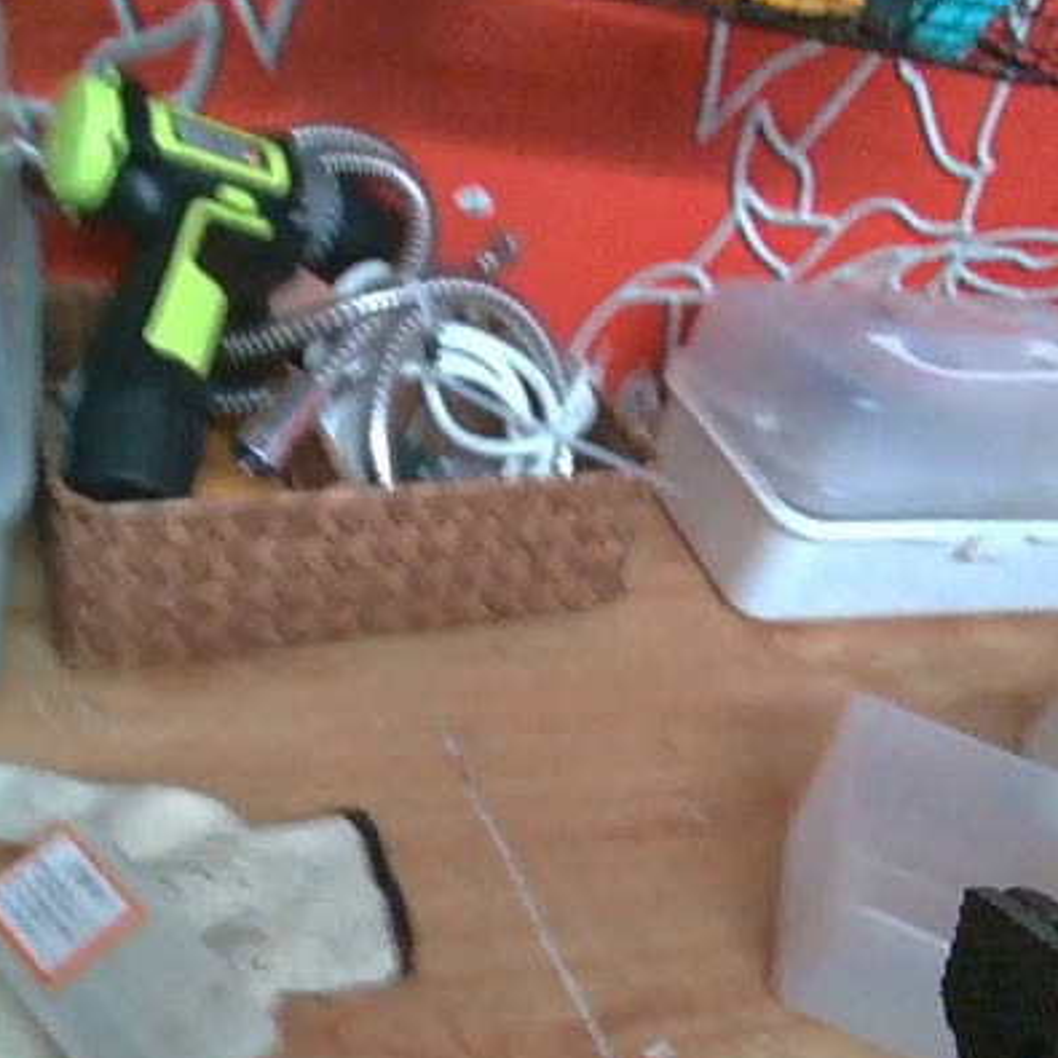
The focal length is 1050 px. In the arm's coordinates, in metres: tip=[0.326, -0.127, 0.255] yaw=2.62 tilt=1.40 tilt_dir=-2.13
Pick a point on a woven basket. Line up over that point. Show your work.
Woven basket: pixel (172, 577)
Spot straight below the gripper: below the image
Error right in the image: about -0.073 m
Error up in the image: about 0.265 m
Image right, in the arm's axes = (cos(yaw), sin(yaw)) = (cos(2.62), sin(2.62)) = (-0.867, 0.498)
Image up, in the arm's axes = (-sin(yaw), cos(yaw)) = (-0.498, -0.867)
Move = error right * image right + error up * image up = -0.073 * (-0.867, 0.498) + 0.265 * (-0.498, -0.867) = (-0.069, -0.266) m
New position = tip + move = (0.326, -0.127) + (-0.069, -0.266) = (0.257, -0.393) m
Distance to move = sqrt((-0.069)^2 + (-0.266)^2) = 0.275 m
Lined up before the move (within 0.02 m)? 0.275 >= 0.02, so no
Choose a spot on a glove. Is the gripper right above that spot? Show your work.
Glove: pixel (298, 903)
Spot straight below the gripper: below the image
Error right in the image: about -0.006 m
Error up in the image: about 0.165 m
Image right, in the arm's axes = (cos(yaw), sin(yaw)) = (cos(2.62), sin(2.62)) = (-0.867, 0.498)
Image up, in the arm's axes = (-sin(yaw), cos(yaw)) = (-0.498, -0.867)
Move = error right * image right + error up * image up = -0.006 * (-0.867, 0.498) + 0.165 * (-0.498, -0.867) = (-0.077, -0.146) m
New position = tip + move = (0.326, -0.127) + (-0.077, -0.146) = (0.249, -0.273) m
Distance to move = sqrt((-0.077)^2 + (-0.146)^2) = 0.165 m
Lined up (within 0.02 m)? 0.165 >= 0.02, so no
